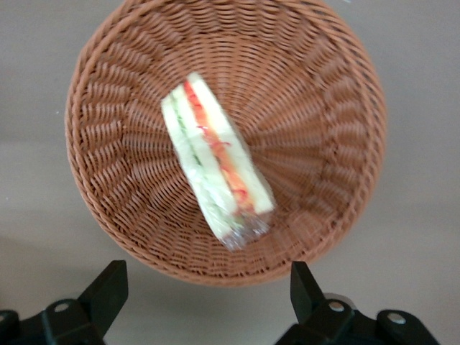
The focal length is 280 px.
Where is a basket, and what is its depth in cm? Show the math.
Pixel: (283, 65)
Edge pixels: (67, 143), (384, 143)
Span in the image = 384 − 67 = 317 px
Real span ≈ 28.9 cm
Depth = focal length × real span ÷ span in the image = 280 × 28.9 ÷ 317 = 25.5 cm
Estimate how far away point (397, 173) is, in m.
0.32
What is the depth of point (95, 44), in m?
0.23
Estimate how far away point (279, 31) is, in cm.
25.1
